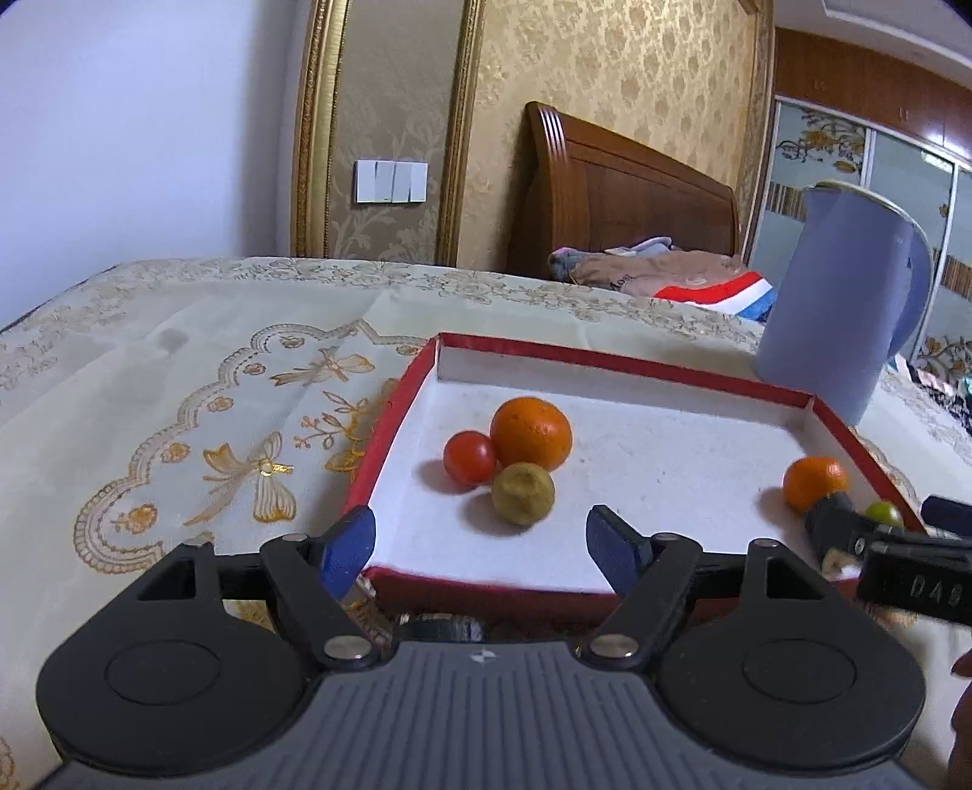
Towing the green fruit at pixel column 524, row 487 and the blue kettle at pixel column 852, row 297 away from the lens together, is the green fruit at pixel column 524, row 487 the trailing one? yes
If this photo were turned upside down, which would then appear lower in it: the blue kettle at pixel column 852, row 297 or the green fruit at pixel column 524, row 487? the blue kettle
